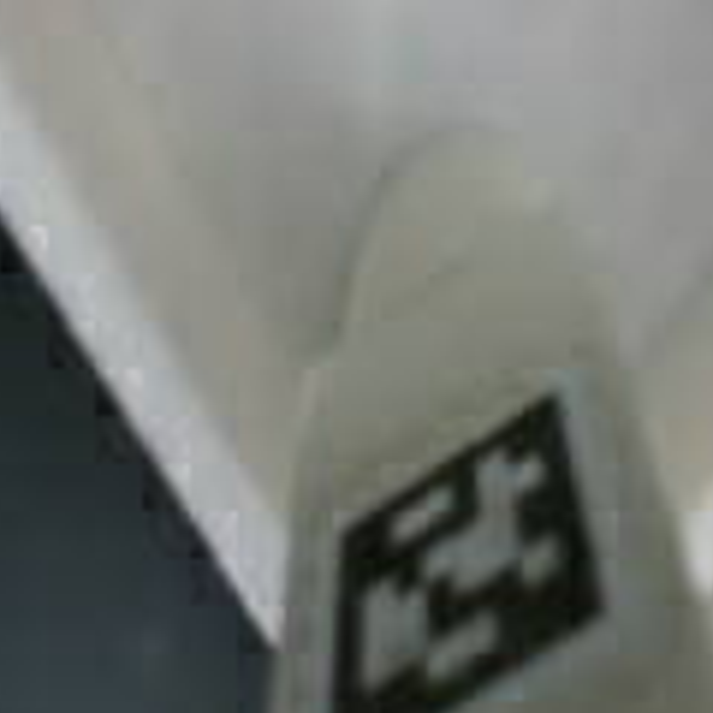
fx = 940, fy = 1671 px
**Question:** is the point at [169, 74] behind the held leg at [478, 597] depth-wise
**Answer:** Yes

**Question:** Tell me the distance from the camera to the point at [264, 448]. Report lengths in centimeters. Just the number.
**Answer:** 11.8

**Question:** Checking: how far is the point at [454, 187] from my camera right now, in centimeters? Just the number.
**Answer:** 12.3

**Question:** Find the distance between the point at [56, 490] and the camera. Report lengths in centimeters. Just the number.
**Answer:** 14.1

**Question:** Please compute the straight-line distance between the point at [169, 74] and the held leg at [478, 597]. Report lengths in centimeters. Just the number.
**Answer:** 7.0

**Question:** Which is further off, the point at [401, 626] or the point at [181, 103]?
**Answer:** point at [181, 103]

**Question:** Depth estimate for the point at [294, 222], please. Report lengths in centimeters. Just the number.
**Answer:** 12.7

